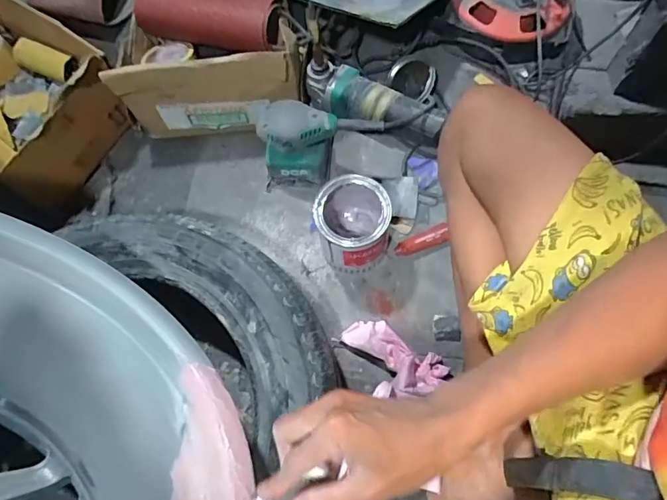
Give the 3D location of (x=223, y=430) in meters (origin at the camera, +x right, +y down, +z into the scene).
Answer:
(-0.103, 0.169, 0.448)

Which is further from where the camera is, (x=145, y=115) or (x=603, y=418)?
(x=145, y=115)

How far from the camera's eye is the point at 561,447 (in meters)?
0.375

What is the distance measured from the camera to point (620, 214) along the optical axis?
44.5 cm

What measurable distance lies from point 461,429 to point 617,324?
5.25 inches

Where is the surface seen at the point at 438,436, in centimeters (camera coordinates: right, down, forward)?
(7.5, 13.3, 34.2)

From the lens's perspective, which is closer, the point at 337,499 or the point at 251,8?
the point at 337,499

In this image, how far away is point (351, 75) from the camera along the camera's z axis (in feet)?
2.581

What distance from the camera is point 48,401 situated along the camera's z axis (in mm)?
549

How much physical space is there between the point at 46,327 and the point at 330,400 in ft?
1.182

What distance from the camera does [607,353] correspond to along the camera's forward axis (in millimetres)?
343

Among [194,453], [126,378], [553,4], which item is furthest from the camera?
[553,4]

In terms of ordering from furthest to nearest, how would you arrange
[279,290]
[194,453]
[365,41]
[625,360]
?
[365,41] > [279,290] > [194,453] > [625,360]

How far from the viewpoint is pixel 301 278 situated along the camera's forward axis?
75.1 centimetres

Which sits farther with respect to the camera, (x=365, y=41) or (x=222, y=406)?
(x=365, y=41)

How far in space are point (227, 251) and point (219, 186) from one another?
24.4 cm

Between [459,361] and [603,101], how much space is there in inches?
17.61

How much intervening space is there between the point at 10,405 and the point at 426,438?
49.1cm

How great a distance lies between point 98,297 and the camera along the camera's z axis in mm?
524

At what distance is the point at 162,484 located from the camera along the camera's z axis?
486 millimetres

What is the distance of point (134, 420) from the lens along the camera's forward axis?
52.4cm

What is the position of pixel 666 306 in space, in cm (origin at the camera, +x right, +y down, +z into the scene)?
(22.8, 3.9, 32.8)

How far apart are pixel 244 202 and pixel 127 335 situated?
340mm
